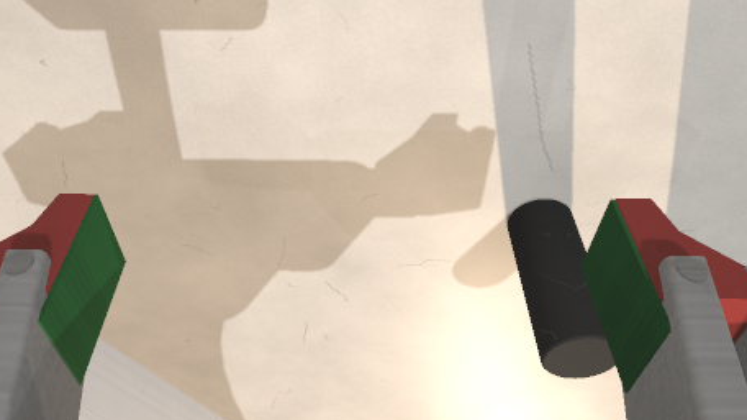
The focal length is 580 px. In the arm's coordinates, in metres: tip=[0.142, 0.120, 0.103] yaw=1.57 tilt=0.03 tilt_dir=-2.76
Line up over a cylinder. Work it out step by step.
Cylinder: pixel (557, 291)
Going straight down, the gripper lands at: (356, 44)
Gap right in the picture ≈ 0.063 m
Gap up in the picture ≈ -0.063 m
Picture right, in the arm's axes = (cos(yaw), sin(yaw)) = (cos(1.57), sin(1.57)) = (0.001, 1.000)
Picture up, in the arm's axes = (-sin(yaw), cos(yaw)) = (-1.000, 0.001)
Move = gap right · picture right + gap up · picture up = 0.063 · (0.001, 1.000) + (-0.063) · (-1.000, 0.001) = (0.063, 0.063) m
Goal = tip + move = (0.142, 0.120) + (0.063, 0.063) = (0.205, 0.183) m
Distance to move = √(0.063² + 0.063²) = 0.089 m
Already lined up (within 0.02 m)? 0.089 ≥ 0.02, so no
